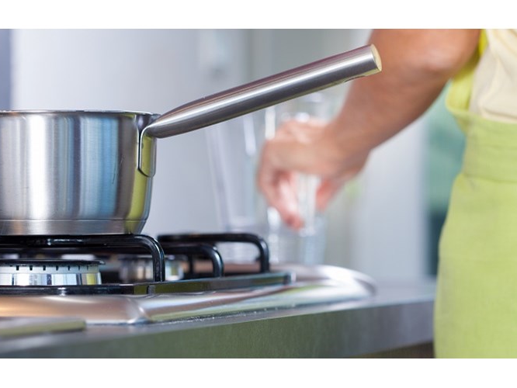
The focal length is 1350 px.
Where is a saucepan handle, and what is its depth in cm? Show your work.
Location: (267, 91)
Endpoints: (143, 131), (379, 57)
Size in the image = sqrt((379 - 143)**2 + (131 - 57)**2) = 247 px
Actual size ~ 17.1 cm
Distance from the camera = focal length * actual size / size in the image = 1350 * 17.1 / 247 = 93.5 cm
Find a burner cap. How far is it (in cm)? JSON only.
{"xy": [38, 272], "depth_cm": 91.9}
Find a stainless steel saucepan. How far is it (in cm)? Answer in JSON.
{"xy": [94, 154], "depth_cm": 93.0}
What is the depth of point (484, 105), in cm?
112.8
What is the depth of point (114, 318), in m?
0.843
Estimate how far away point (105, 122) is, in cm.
93.3
